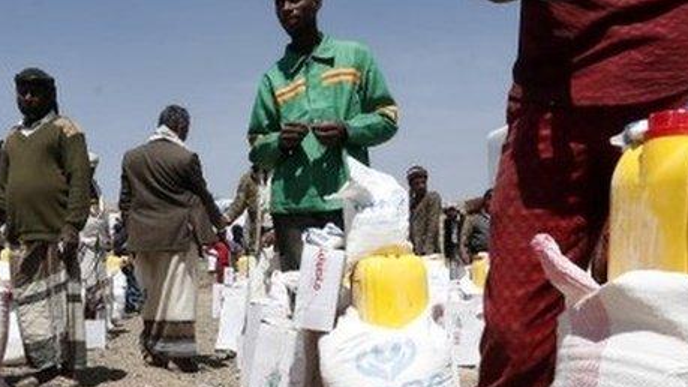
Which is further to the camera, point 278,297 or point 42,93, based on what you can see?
point 42,93

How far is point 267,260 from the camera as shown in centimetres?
614

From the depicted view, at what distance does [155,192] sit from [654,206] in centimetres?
523

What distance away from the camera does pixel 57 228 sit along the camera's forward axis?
17.1 ft

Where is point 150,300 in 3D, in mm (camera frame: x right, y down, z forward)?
(-1386, 768, 6258)

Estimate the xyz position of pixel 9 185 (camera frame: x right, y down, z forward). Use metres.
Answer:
(-2.02, -0.05, 5.25)

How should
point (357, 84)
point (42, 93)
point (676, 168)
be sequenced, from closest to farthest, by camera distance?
1. point (676, 168)
2. point (357, 84)
3. point (42, 93)

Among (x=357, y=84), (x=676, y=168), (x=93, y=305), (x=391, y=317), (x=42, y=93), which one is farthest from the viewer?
(x=93, y=305)

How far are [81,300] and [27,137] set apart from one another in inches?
41.4

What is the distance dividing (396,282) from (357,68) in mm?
922

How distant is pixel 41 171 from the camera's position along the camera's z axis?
205 inches

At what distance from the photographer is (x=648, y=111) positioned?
5.57 ft

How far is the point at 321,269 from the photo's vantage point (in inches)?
114

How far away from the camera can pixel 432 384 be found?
9.07ft

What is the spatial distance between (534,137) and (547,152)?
5cm

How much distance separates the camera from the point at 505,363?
1805 millimetres

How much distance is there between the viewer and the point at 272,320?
10.0ft

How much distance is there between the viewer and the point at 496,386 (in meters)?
1.81

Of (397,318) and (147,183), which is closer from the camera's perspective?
(397,318)

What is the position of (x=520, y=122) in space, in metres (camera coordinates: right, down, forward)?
(0.36, -0.15, 1.89)

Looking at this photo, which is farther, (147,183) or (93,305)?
(93,305)

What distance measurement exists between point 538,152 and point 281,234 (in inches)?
70.4

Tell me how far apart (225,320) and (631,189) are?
6185 millimetres
